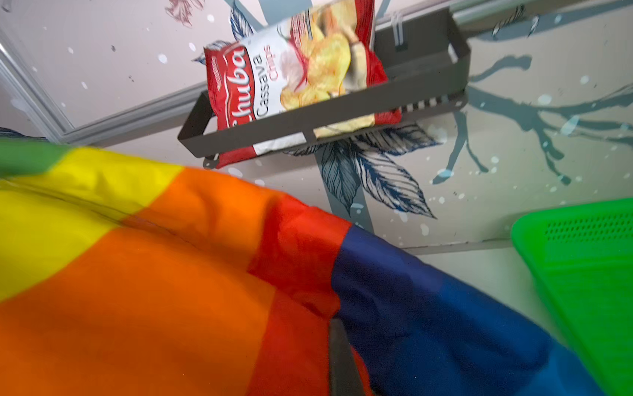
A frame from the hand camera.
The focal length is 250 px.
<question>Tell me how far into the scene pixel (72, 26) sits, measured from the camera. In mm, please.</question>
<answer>488mm.</answer>
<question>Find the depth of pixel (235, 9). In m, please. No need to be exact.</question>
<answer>Roughly 0.42m.</answer>
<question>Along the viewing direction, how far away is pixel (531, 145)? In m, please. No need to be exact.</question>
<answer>Estimated at 0.43m.</answer>
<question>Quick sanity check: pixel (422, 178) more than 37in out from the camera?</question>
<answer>no</answer>
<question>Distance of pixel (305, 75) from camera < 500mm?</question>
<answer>yes</answer>
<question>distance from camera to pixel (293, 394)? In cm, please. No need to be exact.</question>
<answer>It's about 10cm away.</answer>
